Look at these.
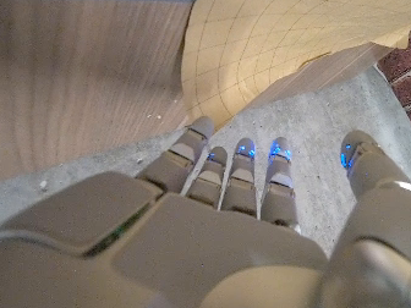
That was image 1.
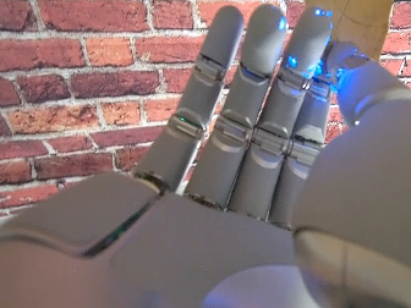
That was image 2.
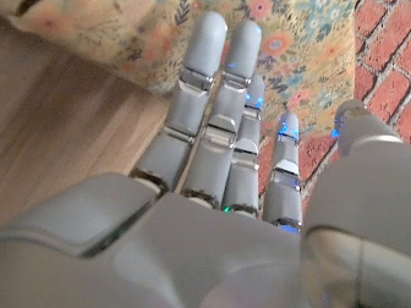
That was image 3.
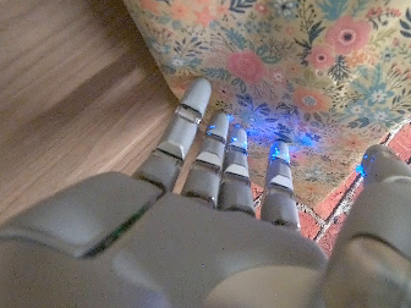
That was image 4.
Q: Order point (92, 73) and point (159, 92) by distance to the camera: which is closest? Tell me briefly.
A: Point (92, 73) is in front.
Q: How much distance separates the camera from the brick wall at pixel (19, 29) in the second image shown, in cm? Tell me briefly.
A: Roughly 60.7 cm.
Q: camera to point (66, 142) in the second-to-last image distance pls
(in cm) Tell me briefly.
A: Somewhere near 22.3 cm.
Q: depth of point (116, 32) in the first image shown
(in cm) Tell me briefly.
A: It's about 16.7 cm away.
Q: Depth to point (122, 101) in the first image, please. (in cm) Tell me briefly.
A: Looks like 24.3 cm.
